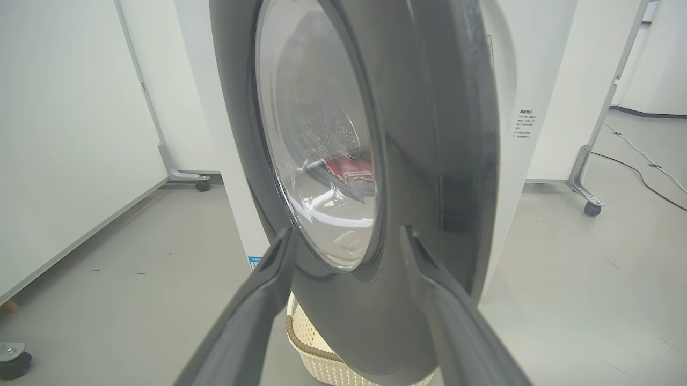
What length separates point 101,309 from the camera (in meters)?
0.668

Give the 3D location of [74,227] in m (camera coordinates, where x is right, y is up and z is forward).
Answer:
(-0.866, -0.066, 0.807)

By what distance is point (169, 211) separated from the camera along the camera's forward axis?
109.7 cm

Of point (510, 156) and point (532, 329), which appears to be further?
point (532, 329)

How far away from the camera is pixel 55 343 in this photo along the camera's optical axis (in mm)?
575

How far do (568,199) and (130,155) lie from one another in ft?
6.012

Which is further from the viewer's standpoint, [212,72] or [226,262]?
[226,262]

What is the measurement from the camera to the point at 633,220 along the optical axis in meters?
0.971

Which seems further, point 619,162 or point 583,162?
point 619,162

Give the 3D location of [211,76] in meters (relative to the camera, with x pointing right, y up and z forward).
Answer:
(-0.221, 0.218, 0.432)

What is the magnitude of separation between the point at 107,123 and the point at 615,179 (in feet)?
7.464

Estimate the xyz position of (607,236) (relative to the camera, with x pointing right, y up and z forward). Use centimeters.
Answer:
(93.7, -10.5, 89.2)

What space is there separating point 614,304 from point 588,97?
735mm

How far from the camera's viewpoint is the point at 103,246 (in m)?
0.903

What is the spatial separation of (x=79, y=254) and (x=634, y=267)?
5.929ft

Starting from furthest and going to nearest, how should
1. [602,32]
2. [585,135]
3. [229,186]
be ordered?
1. [585,135]
2. [602,32]
3. [229,186]

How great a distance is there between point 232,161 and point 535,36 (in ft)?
1.778

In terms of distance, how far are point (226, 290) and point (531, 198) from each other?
126.0cm

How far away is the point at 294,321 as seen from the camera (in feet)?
1.540

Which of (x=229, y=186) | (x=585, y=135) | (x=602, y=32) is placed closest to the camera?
(x=229, y=186)

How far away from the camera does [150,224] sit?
3.333 ft

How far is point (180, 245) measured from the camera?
0.905 meters

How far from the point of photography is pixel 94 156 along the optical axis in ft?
2.798
